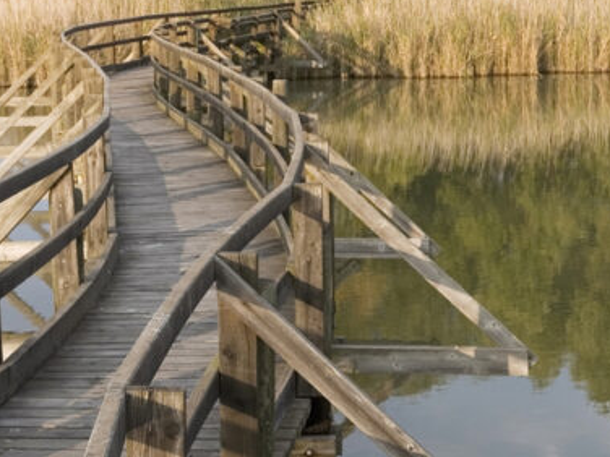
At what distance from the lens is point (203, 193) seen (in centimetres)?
1064

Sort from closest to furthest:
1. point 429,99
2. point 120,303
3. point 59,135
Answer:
point 120,303, point 59,135, point 429,99

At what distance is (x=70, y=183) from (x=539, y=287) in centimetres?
447

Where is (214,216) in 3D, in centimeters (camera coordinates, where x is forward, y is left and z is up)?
(962, 60, 8)

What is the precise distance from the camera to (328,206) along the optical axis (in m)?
6.44

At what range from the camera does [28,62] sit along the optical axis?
85.4 feet

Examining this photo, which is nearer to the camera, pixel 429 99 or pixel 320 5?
pixel 429 99

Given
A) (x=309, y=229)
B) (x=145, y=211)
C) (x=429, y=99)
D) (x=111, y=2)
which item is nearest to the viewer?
(x=309, y=229)

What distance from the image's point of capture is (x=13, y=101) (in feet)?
67.7

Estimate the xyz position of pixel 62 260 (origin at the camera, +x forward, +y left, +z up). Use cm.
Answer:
(727, 121, -15)

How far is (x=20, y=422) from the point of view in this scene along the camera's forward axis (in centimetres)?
538

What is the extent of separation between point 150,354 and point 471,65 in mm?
22947

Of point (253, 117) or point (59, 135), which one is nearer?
point (253, 117)

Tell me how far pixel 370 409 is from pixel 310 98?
19.9m

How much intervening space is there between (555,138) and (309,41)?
9.55m

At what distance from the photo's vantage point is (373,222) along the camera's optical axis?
24.7ft

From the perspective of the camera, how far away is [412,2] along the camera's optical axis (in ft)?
85.6

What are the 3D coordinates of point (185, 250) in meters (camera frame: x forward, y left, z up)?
(8.48, 0.70, -0.13)

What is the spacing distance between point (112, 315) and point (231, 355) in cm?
282

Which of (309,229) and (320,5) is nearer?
(309,229)

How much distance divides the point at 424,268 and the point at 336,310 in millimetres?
2785

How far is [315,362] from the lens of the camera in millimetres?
4001

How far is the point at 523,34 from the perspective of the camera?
2554 centimetres
